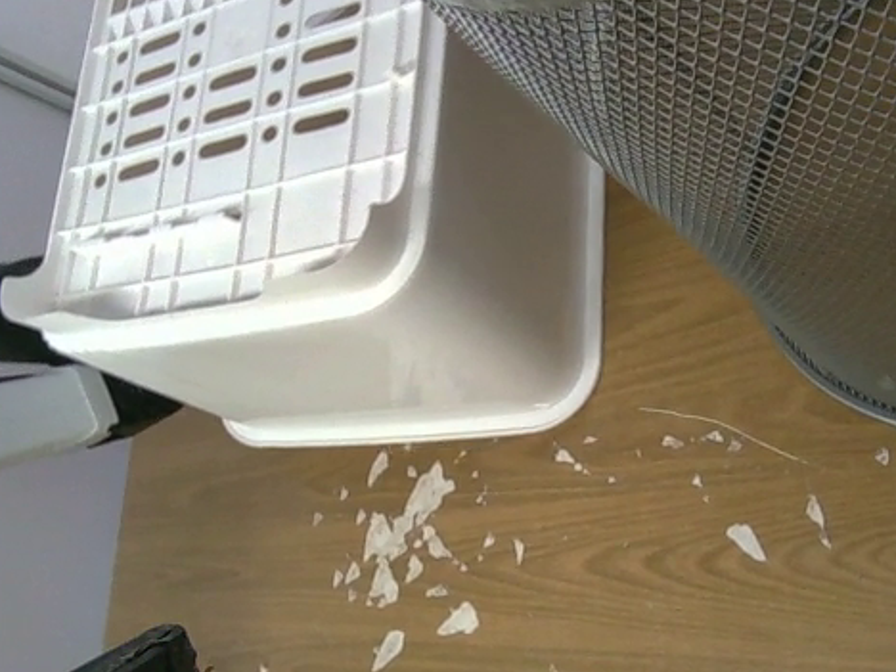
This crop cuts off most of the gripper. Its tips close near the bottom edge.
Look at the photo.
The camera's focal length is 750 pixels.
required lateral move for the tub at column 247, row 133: Left
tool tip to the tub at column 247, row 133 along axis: 33.1 cm
